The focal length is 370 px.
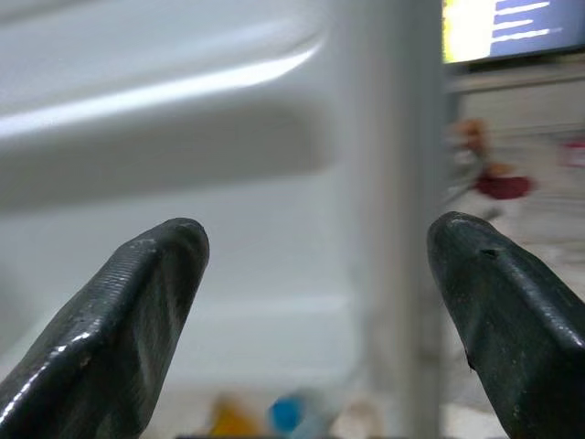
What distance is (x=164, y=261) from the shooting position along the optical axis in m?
0.074

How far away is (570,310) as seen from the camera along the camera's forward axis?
0.196ft

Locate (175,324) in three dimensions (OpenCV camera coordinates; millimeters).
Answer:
(-26, 23, 82)

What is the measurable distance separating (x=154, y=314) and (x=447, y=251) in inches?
2.63

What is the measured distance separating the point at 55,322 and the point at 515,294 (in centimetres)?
7.9

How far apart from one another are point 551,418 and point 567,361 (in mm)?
12

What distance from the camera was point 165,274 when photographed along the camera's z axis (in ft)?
0.246

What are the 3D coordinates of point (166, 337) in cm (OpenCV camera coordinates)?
(-2.6, 2.4, 7.7)

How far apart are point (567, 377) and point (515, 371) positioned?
11 mm

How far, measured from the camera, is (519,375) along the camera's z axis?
66mm

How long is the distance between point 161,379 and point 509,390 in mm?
68

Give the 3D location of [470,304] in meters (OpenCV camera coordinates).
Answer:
(0.038, 0.019, 0.081)

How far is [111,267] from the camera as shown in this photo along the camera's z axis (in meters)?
0.070

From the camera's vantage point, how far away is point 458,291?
8.6cm

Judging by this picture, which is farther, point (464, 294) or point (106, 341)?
point (464, 294)

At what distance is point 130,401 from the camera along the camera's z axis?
65mm

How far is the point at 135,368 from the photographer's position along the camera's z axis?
0.063 metres

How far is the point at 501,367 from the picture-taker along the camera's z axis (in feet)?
0.233

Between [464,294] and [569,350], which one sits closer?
[569,350]
